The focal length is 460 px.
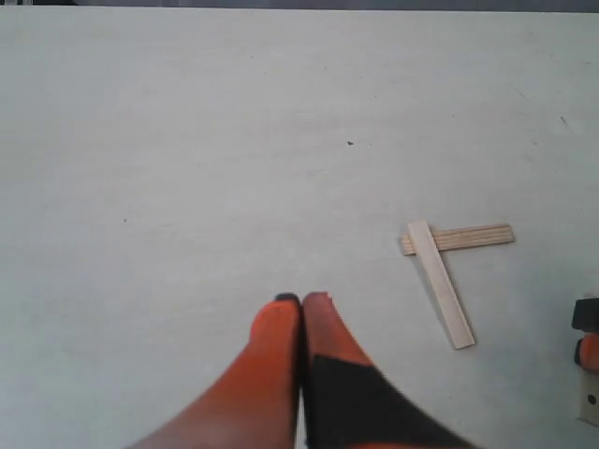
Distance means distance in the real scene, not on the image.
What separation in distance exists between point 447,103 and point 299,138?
0.181 m

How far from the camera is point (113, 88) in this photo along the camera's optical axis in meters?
0.452

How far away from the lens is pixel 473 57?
56.3 cm

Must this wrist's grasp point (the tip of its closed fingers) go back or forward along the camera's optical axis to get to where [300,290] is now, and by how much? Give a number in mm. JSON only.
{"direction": "forward", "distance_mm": 260}

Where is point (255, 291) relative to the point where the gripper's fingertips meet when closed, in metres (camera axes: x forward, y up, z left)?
(0.254, -0.039, 0.036)

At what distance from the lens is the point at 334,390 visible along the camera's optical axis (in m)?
0.074

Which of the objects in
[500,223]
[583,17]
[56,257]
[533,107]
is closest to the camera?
[56,257]

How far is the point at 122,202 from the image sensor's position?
393 millimetres

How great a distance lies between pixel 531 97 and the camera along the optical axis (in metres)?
0.544

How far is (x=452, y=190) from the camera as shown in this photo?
0.458m

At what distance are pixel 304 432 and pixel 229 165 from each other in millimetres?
233

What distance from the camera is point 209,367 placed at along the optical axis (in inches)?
13.36

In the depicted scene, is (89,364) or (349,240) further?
(349,240)

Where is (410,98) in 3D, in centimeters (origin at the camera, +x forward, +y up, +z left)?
(51.1, 11.6, -12.5)

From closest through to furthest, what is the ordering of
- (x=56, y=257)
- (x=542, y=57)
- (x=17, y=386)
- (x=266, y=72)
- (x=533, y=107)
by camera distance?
(x=17, y=386) → (x=56, y=257) → (x=266, y=72) → (x=533, y=107) → (x=542, y=57)

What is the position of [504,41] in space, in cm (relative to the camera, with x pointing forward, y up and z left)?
(58.8, 20.5, -26.2)

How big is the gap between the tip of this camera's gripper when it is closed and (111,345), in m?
0.265

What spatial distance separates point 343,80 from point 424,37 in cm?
13.8

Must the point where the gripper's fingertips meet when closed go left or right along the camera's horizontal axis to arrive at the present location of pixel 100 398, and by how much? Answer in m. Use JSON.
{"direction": "left", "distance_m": 0.137}

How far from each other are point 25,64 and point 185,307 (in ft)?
0.959

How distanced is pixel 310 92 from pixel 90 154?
0.741ft

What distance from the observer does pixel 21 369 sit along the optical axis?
0.320 m

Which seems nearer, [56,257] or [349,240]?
[56,257]

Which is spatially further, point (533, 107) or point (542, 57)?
point (542, 57)

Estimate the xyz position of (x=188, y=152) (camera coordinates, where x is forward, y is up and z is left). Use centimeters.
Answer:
(42.9, 4.8, 10.2)

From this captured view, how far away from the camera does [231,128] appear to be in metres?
0.451

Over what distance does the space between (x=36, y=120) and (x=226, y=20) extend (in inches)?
9.04
